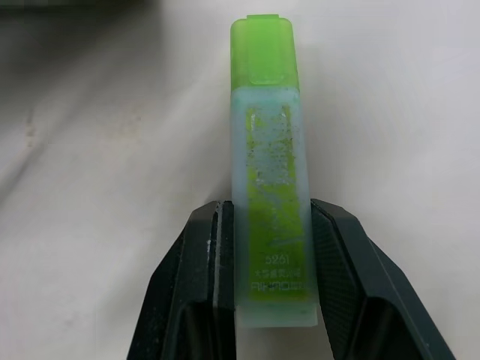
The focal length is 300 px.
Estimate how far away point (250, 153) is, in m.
0.088
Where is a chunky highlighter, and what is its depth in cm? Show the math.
Location: (272, 180)
Opposite edges: (233, 172), (306, 169)
Span in the image = √((306 - 233)² + (172 - 169)²) = 73 px
Actual span ≈ 2.1 cm
Depth = focal length × actual span / span in the image = 300 × 2.1 / 73 = 8.6 cm
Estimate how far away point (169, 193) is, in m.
0.101
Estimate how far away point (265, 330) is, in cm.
9.0
